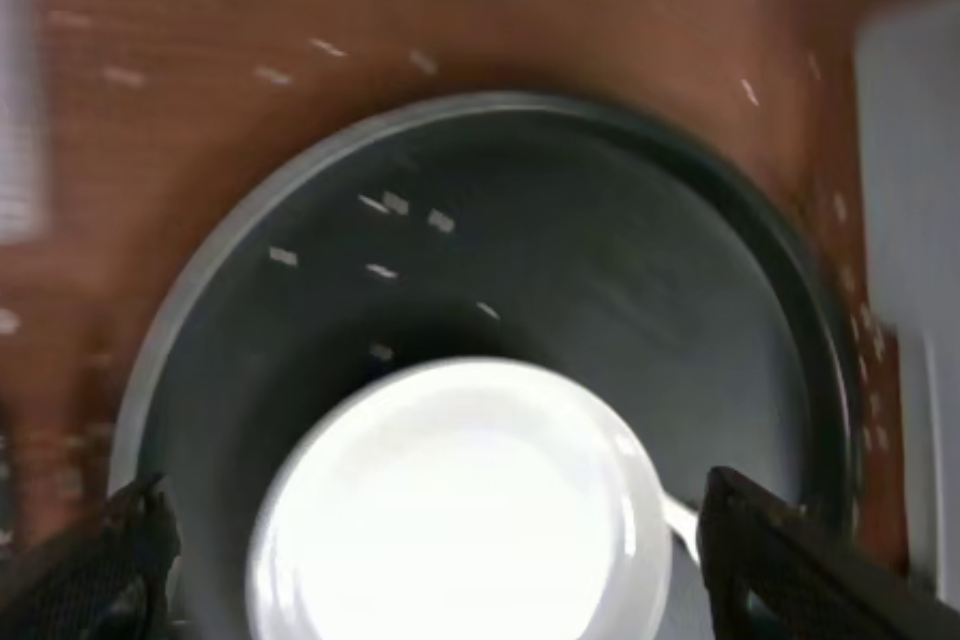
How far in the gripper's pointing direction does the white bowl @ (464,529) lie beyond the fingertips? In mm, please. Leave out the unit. 166
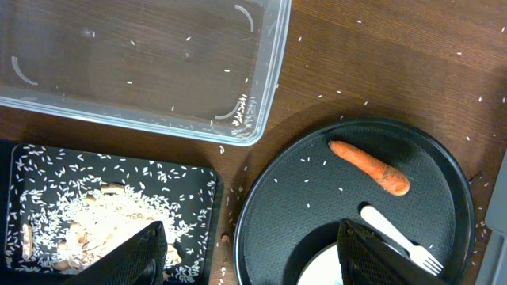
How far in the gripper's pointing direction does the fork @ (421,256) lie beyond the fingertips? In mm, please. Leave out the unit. 208
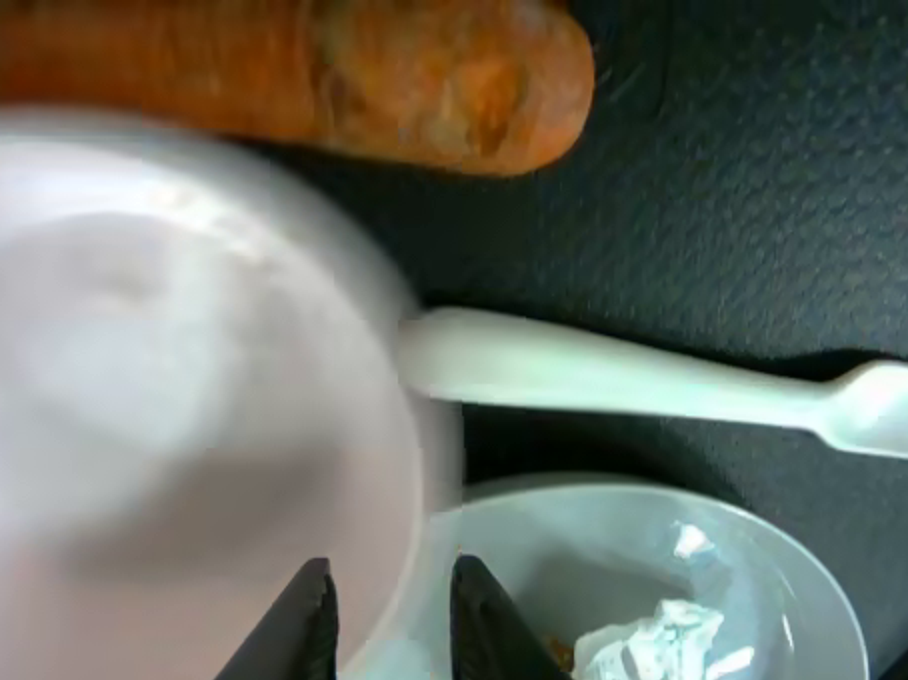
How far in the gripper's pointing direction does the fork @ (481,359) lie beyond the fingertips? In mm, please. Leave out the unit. 67
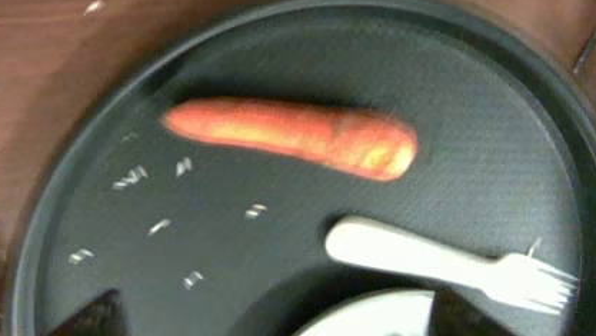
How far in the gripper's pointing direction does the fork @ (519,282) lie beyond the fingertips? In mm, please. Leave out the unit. 160
